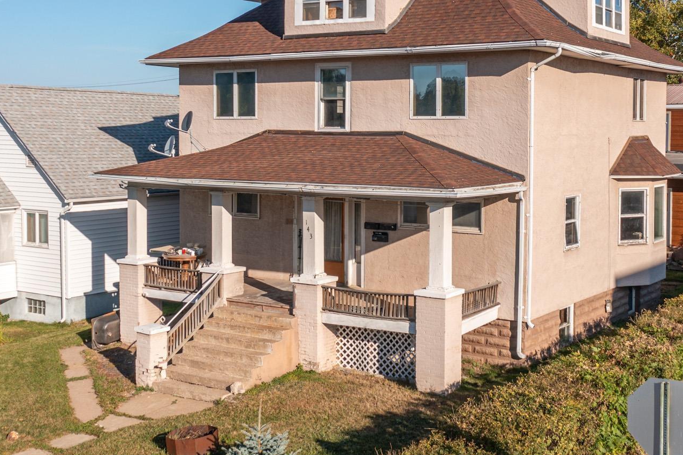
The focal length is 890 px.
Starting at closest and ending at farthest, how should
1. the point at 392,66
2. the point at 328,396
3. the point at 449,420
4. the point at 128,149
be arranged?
the point at 449,420 < the point at 328,396 < the point at 392,66 < the point at 128,149

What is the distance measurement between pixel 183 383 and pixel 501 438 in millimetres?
8541

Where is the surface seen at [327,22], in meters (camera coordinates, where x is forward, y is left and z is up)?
(19.82, 0.30, 4.59)

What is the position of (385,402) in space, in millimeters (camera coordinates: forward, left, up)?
(15823, -776, -3115)

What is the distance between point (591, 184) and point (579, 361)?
27.3ft

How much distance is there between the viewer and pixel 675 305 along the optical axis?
17104mm

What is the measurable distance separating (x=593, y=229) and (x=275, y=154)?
7.57 m

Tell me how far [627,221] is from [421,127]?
20.7 feet

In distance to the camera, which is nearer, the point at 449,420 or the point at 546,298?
the point at 449,420

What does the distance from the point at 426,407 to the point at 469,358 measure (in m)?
3.40

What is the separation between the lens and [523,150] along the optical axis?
1767 centimetres

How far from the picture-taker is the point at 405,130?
19023 mm

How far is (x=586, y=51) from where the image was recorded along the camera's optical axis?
18283mm

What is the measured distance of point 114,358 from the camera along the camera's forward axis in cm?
1985

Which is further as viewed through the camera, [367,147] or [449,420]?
[367,147]

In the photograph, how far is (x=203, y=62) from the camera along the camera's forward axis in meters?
21.2

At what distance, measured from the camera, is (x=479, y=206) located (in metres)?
18.3

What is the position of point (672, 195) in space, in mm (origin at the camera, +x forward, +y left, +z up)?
(31366, -11666, 1124)

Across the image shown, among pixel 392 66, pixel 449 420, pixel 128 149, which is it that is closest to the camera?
pixel 449 420

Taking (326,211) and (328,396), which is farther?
(326,211)

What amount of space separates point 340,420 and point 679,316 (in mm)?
6457

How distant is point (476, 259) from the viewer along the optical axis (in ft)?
60.5

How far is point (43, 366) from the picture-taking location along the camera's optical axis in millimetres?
19408
